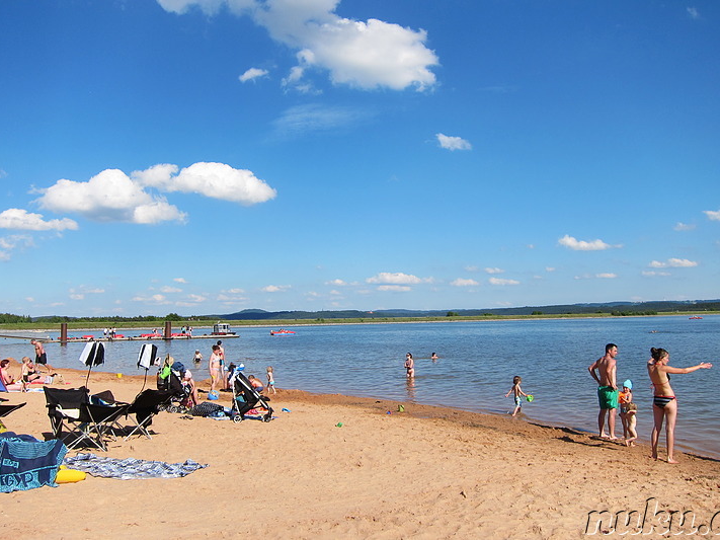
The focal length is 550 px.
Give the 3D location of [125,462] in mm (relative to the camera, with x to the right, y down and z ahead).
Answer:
(-3208, 2634, 7547)

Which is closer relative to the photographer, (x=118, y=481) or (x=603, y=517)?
(x=603, y=517)

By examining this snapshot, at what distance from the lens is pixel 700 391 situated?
16.4 m

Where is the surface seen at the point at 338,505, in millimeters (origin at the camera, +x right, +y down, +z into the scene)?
(-229, 2549, 5969)

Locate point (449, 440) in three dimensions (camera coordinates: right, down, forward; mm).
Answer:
(1565, 2990, 9652)

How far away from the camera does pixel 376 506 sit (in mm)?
5864

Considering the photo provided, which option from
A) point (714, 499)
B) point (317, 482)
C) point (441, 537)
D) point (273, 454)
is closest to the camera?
point (441, 537)

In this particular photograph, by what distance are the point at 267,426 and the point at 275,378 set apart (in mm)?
12290

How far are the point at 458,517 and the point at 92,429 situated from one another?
621 centimetres

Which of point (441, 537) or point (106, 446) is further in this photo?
point (106, 446)

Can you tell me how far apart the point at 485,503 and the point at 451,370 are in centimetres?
1871

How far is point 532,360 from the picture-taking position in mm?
29078

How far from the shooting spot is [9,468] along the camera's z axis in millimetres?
6287

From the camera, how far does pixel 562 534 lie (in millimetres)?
4799

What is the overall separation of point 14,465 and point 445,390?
13478mm

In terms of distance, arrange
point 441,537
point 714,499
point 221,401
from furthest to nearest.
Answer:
point 221,401 > point 714,499 > point 441,537

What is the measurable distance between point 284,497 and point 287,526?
1125 mm

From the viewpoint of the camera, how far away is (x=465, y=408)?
1450cm

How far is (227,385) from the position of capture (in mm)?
17072

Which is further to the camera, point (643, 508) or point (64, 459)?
point (64, 459)

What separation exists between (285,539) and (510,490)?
9.02 feet

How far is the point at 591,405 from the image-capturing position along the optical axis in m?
14.5

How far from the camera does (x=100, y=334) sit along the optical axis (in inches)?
2977
